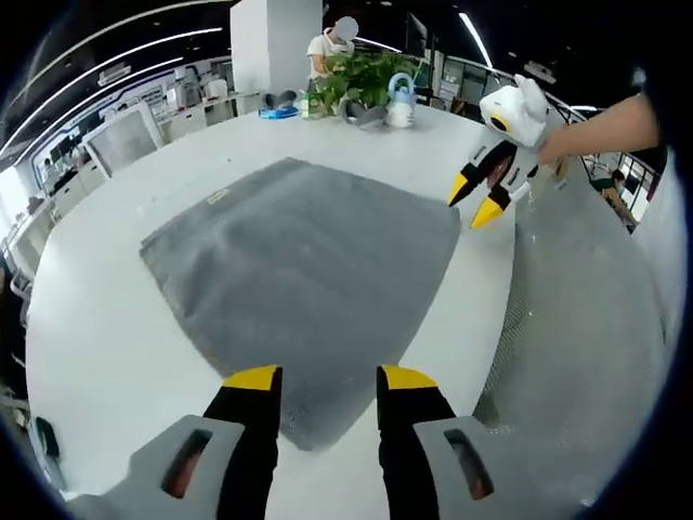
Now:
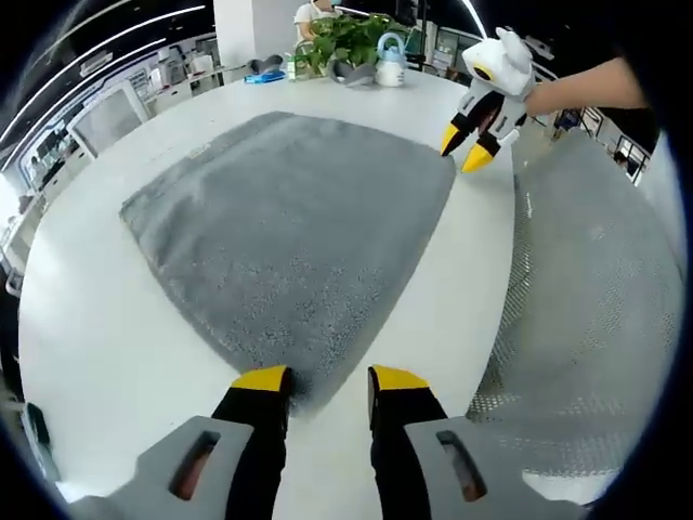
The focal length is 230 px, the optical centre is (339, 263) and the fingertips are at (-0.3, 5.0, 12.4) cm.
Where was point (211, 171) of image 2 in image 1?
[232, 222]
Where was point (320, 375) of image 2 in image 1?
[332, 419]
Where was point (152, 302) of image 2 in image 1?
[175, 346]
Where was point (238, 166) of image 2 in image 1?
[258, 219]
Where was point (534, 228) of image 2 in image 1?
[530, 277]
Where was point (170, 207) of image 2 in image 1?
[193, 258]
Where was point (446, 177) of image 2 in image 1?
[452, 234]
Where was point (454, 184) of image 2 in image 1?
[459, 241]
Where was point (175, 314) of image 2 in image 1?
[201, 361]
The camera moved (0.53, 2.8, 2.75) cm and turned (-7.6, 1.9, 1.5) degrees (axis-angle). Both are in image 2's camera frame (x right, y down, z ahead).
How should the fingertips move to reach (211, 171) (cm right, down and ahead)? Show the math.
Match in image 1: (232, 222)
Lens distortion: too large to triangulate
Depth ≈ 24.3 cm
Right of the camera ≈ -16.3 cm
Down from the camera ≈ -11.7 cm
Offset = (right, down, depth) − fingertips = (-16.3, -11.7, 24.3) − (-0.3, 5.0, 12.4) = (-16.0, -16.7, 11.9) cm
Would closing now pinch that exact spot? no
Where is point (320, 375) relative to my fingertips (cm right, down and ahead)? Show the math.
Match in image 1: (332, 419)
Lens distortion: too large to triangulate
Depth ≈ 12.4 cm
Right of the camera ≈ -1.2 cm
Down from the camera ≈ 6.6 cm
Offset = (right, down, depth) − fingertips = (-1.2, 6.6, 12.4) − (-0.3, 5.0, 12.4) = (-0.9, 1.6, 0.0) cm
Would closing now pinch that exact spot? maybe
